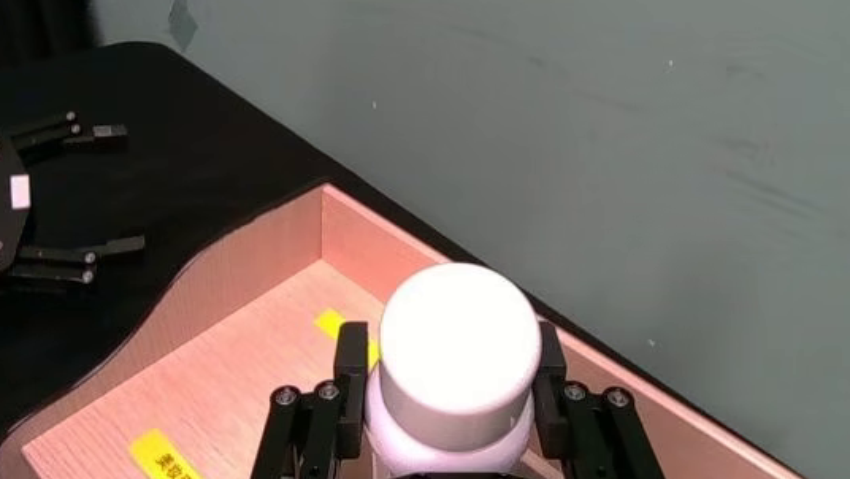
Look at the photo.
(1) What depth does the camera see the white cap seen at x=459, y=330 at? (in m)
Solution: Looks like 0.133 meters.
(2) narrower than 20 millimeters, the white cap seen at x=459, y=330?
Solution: no
